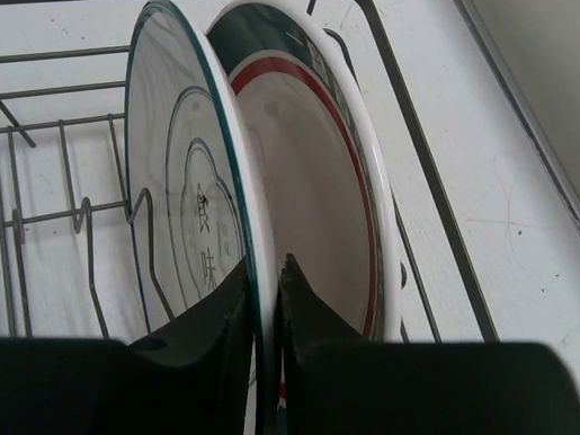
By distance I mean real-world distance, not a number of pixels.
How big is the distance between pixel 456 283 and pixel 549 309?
0.083 m

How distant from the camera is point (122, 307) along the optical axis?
0.913 ft

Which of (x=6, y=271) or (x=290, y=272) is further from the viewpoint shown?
(x=6, y=271)

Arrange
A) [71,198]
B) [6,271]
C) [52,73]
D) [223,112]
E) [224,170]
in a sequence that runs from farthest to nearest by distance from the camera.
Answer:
[52,73], [71,198], [6,271], [224,170], [223,112]

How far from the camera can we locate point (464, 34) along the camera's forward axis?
412mm

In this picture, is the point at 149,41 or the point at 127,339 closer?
the point at 149,41

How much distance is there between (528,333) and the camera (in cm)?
33.9

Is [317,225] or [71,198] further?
[71,198]

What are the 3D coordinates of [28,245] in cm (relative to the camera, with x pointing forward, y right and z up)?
(27.7, -16.6, -1.7)

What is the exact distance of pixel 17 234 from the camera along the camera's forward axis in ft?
0.907

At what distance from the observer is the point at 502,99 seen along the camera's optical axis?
402 millimetres

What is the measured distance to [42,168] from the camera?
0.958ft

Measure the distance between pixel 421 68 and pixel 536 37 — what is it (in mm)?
102

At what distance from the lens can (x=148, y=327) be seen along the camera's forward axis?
0.276m

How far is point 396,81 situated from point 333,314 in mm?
321

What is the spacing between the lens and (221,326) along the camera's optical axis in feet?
0.288

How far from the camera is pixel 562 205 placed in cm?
38.3

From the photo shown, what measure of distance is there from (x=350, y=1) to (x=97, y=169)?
0.861 ft

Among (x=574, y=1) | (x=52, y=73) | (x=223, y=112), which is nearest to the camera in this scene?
(x=223, y=112)

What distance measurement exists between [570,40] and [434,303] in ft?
0.799

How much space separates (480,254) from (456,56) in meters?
0.184

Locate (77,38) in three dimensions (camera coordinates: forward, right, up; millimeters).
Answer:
(323, -158, 133)

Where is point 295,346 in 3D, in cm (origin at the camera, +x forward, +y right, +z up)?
(7.6, 0.1, -2.2)
